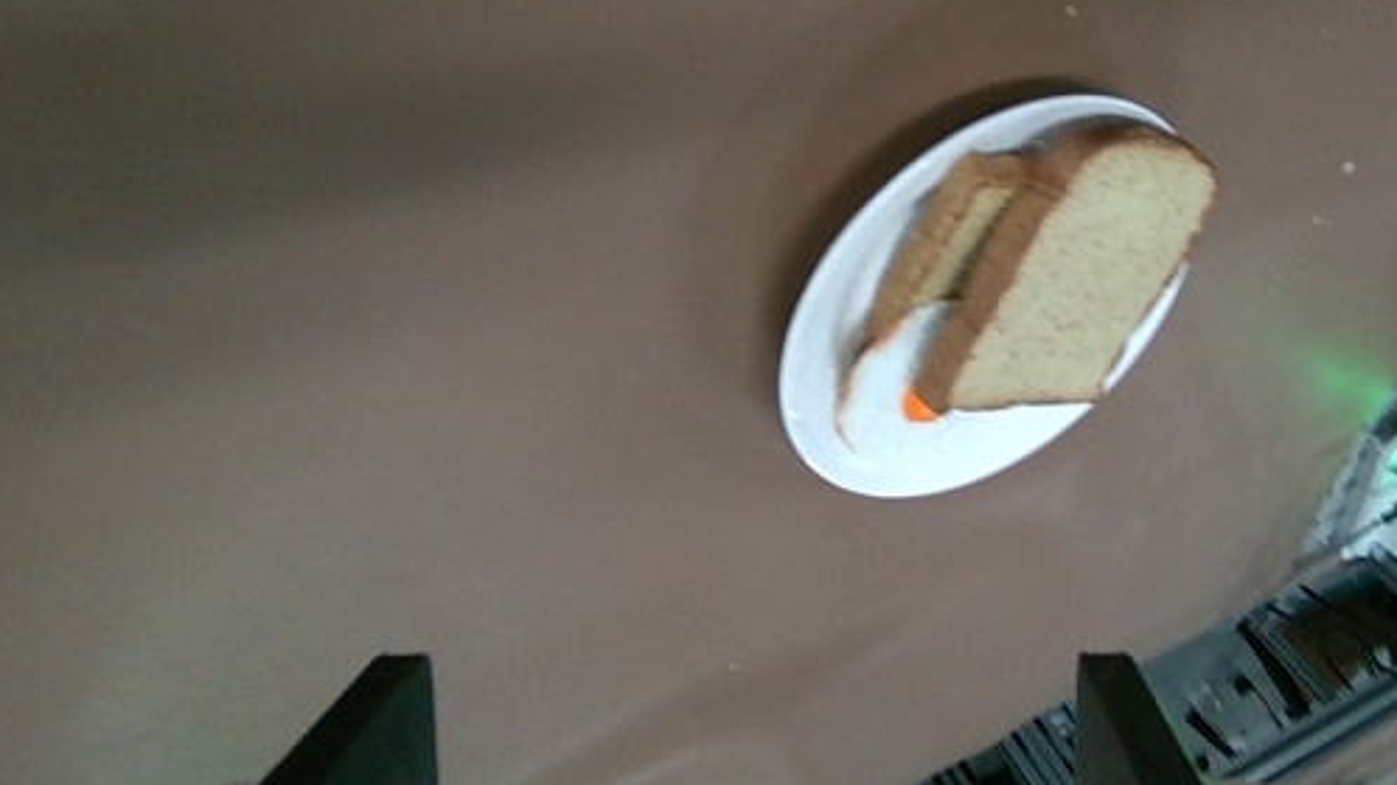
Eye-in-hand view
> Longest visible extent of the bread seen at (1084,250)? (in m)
0.139
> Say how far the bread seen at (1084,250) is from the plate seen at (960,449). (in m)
0.139
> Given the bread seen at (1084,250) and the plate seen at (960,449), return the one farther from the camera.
plate
